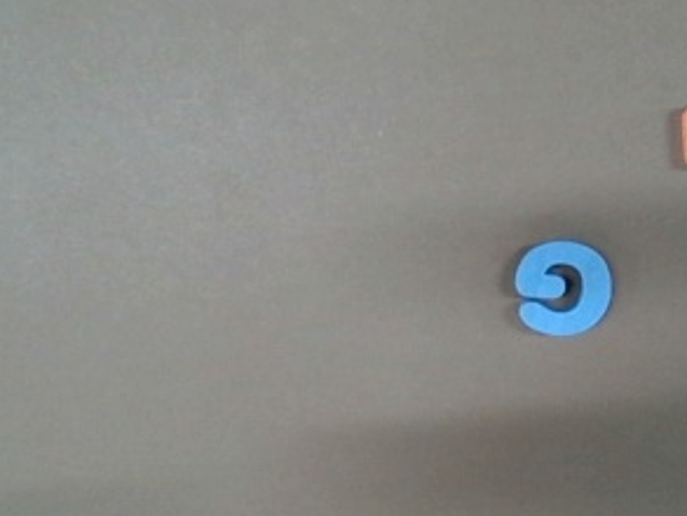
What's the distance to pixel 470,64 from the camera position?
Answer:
11.9 inches.
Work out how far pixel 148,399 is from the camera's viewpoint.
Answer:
12.7 inches.
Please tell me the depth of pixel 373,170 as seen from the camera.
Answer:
12.1 inches.
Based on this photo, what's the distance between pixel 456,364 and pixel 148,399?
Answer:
4.3 inches.
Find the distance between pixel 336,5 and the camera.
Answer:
12.0 inches.
